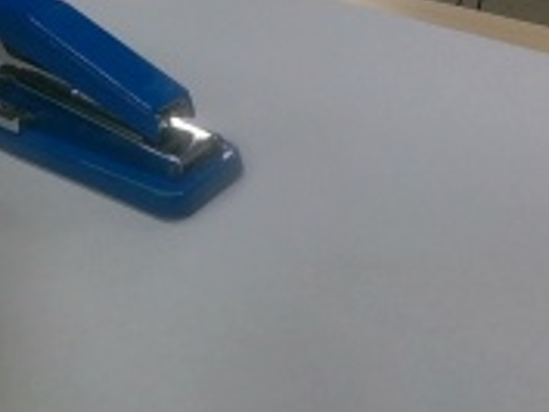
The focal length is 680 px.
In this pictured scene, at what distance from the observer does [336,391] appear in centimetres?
19.5

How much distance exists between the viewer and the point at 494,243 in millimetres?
252

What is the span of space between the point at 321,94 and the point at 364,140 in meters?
0.046

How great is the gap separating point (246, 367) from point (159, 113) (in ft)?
0.339

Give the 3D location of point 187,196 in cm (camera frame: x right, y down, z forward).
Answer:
(-3.3, -0.4, 25.0)

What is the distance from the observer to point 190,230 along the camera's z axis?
247 millimetres

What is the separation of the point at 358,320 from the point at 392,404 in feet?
0.102

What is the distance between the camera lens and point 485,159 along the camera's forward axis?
0.297 m

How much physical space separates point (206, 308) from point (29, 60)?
0.141m

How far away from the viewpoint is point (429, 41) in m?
0.399

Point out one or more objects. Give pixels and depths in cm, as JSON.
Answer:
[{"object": "stapler", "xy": [91, 103], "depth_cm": 26.8}]

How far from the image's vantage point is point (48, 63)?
0.877 ft

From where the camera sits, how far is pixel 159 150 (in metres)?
0.258

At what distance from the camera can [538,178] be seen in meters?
0.288

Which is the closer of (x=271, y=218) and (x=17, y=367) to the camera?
(x=17, y=367)

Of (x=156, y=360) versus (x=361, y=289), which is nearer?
(x=156, y=360)

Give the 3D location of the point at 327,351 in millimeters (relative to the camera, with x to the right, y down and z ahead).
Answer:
(15, 43, 206)

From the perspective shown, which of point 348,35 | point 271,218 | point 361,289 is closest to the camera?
point 361,289
